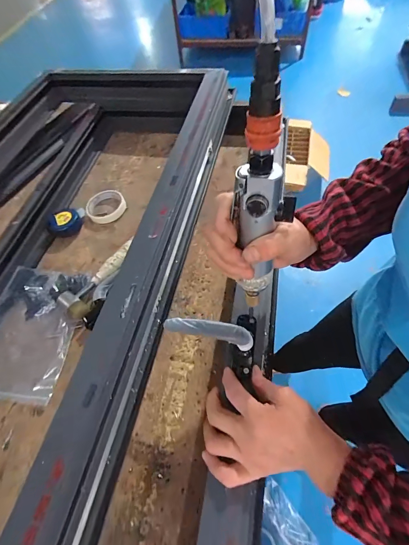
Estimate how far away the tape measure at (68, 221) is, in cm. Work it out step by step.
Edge pixels: (47, 222), (83, 222)
Actual size: about 7.9 cm
Size in pixels = 83 - 47 = 36 px
Focal length: about 280 px
Distance = focal length * actual size / size in pixels = 280 * 7.9 / 36 = 61.4 cm
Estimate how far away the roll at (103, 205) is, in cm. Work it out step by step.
Edge pixels: (85, 207), (127, 207)
Actual size: about 9.7 cm
Size in pixels = 127 - 85 = 42 px
Distance = focal length * actual size / size in pixels = 280 * 9.7 / 42 = 64.7 cm
